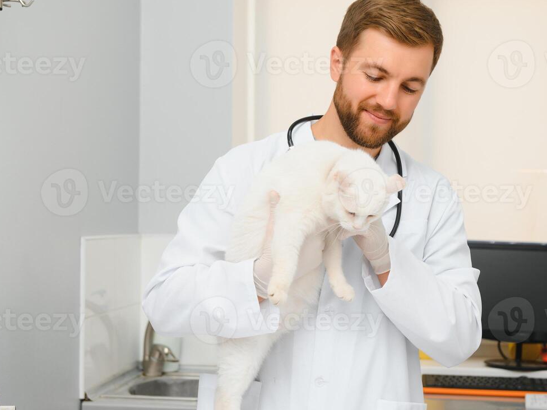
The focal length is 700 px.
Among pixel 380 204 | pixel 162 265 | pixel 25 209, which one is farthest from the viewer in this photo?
pixel 25 209

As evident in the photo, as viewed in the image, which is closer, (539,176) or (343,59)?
(343,59)

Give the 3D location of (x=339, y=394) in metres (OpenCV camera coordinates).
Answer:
(0.15, 0.42, 1.57)

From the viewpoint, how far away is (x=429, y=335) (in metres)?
1.45

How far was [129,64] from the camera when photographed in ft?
9.64

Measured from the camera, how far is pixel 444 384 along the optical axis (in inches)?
102

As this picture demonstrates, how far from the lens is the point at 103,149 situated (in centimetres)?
266

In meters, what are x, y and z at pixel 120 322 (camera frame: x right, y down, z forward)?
(-0.62, 0.47, 2.78)

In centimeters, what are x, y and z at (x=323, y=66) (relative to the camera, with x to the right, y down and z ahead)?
(23, -64, 322)

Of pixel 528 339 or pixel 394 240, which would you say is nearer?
pixel 394 240

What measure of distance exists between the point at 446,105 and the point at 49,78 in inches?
69.5

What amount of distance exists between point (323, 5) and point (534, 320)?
1648mm

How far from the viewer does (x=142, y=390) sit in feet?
9.02

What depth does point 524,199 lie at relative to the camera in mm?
3118

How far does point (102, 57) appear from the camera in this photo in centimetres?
266

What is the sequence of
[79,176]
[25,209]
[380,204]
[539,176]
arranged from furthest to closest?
1. [539,176]
2. [79,176]
3. [25,209]
4. [380,204]

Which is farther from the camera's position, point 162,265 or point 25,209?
point 25,209

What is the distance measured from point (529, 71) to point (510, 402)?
4.78 ft

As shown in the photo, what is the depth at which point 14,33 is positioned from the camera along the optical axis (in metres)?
2.00

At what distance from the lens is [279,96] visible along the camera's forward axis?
3223 millimetres

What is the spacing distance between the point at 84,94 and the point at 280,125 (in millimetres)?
997

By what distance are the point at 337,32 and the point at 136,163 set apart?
1.10 m

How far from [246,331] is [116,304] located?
1427 mm
